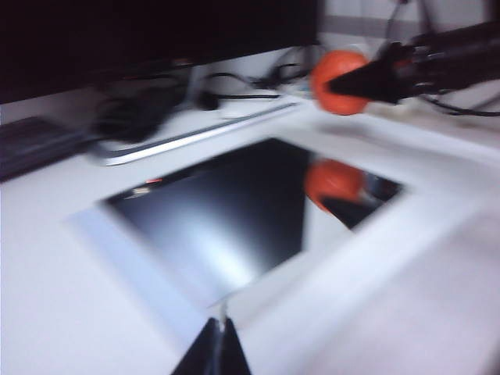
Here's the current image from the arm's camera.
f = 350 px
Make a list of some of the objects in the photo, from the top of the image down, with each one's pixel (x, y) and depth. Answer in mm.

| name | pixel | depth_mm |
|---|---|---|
| black cable | [390, 23] | 678 |
| black monitor | [48, 47] | 355 |
| black cable | [274, 78] | 737 |
| black cable | [98, 108] | 521 |
| black keyboard | [29, 144] | 392 |

